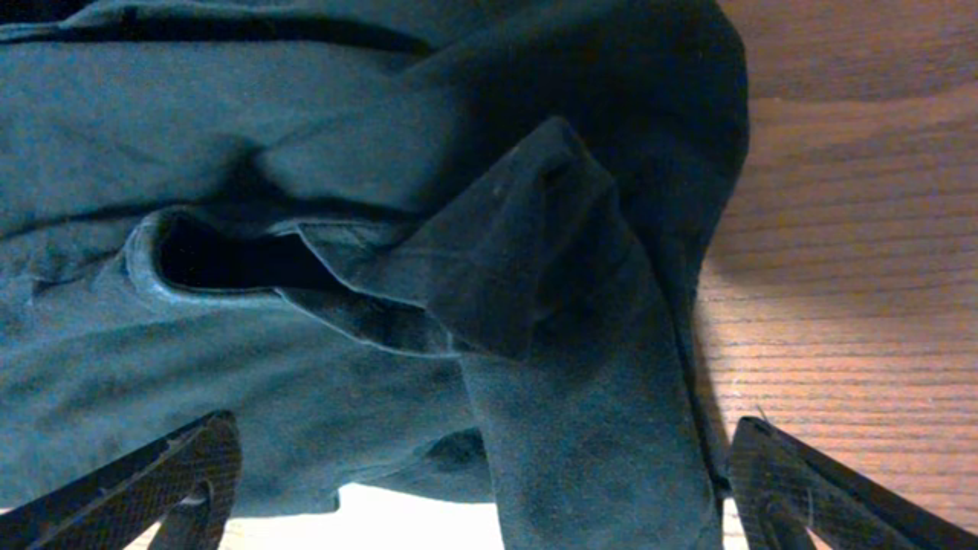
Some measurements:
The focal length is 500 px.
Fingertips: closer than 0.1 metres to the garment at (361, 205)? Return a boolean.
True

